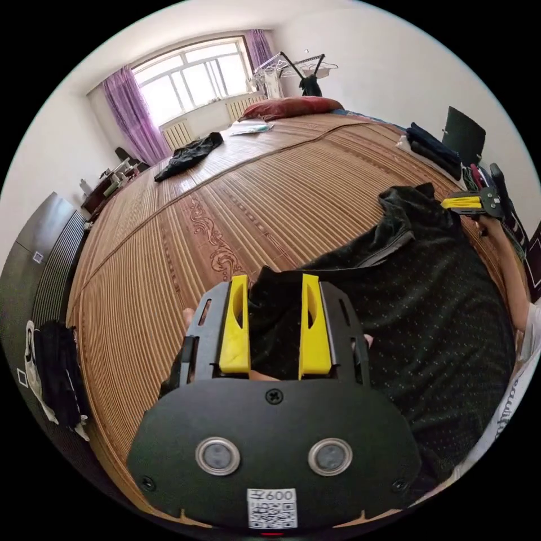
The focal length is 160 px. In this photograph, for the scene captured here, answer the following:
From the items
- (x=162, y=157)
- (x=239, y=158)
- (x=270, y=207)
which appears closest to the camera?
(x=270, y=207)

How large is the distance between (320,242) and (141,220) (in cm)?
69.4

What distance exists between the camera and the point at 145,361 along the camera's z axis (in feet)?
0.847

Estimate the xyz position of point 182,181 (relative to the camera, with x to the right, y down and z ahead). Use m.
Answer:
(-0.419, -0.441, 0.601)

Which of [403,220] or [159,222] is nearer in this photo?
[403,220]

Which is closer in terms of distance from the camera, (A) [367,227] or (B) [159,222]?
(A) [367,227]

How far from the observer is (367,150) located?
47.9cm

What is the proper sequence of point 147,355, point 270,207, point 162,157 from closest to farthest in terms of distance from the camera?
point 147,355, point 270,207, point 162,157

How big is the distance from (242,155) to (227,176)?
7.98 inches

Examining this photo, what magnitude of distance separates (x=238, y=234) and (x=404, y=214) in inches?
15.70

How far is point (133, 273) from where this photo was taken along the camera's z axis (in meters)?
0.380

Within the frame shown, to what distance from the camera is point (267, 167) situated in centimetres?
50.7

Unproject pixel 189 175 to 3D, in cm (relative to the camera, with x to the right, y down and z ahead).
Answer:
(-40.2, -48.8, 62.4)

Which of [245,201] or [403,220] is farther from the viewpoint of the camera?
[245,201]

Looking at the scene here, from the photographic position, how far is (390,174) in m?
0.412

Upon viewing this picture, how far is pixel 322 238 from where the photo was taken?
1.075 ft

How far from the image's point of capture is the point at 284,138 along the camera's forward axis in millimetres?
652

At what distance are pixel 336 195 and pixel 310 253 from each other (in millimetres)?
211

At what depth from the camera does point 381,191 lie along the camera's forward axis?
1.221 ft

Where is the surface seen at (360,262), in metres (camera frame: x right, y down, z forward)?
(0.168, -0.026, 0.274)

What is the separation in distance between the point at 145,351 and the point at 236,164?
71.4cm

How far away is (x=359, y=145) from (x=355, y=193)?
0.397 meters

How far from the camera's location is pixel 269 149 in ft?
1.951
